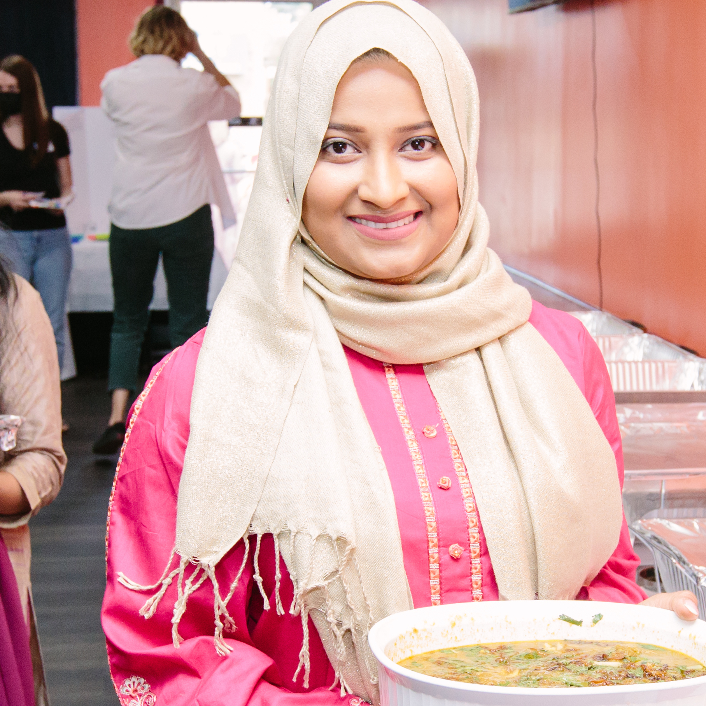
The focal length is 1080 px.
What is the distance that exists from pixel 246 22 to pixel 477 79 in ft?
11.5

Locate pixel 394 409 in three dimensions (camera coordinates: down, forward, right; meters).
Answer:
(0.05, 1.01, 0.04)

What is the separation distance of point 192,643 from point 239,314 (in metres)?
0.29

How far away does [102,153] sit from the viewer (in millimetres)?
7348

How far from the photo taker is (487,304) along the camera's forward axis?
102 cm

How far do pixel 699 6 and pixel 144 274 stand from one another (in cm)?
254

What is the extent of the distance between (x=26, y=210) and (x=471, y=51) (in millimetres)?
2511

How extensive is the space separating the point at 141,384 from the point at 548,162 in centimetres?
236

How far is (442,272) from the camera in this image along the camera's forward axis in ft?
3.38

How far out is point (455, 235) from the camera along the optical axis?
1022mm

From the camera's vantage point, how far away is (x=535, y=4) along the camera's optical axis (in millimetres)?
4115

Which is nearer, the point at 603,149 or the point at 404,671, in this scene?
the point at 404,671

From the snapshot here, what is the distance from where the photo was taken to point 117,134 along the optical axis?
456cm

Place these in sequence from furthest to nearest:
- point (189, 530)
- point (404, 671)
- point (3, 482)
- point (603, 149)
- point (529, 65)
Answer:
1. point (529, 65)
2. point (603, 149)
3. point (3, 482)
4. point (189, 530)
5. point (404, 671)

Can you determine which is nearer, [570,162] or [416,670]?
[416,670]

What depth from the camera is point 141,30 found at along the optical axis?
427 centimetres

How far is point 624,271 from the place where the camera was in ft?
11.3

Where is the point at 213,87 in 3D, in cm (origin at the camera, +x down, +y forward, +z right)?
(-107, 442, -56)

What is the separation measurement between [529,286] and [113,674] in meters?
3.57

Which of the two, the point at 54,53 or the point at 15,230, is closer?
the point at 15,230

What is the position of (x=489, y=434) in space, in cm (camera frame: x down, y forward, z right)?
(8, 99, 13)

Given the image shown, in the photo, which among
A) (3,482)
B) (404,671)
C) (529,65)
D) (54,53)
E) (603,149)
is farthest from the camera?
(54,53)

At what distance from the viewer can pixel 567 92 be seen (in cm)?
403
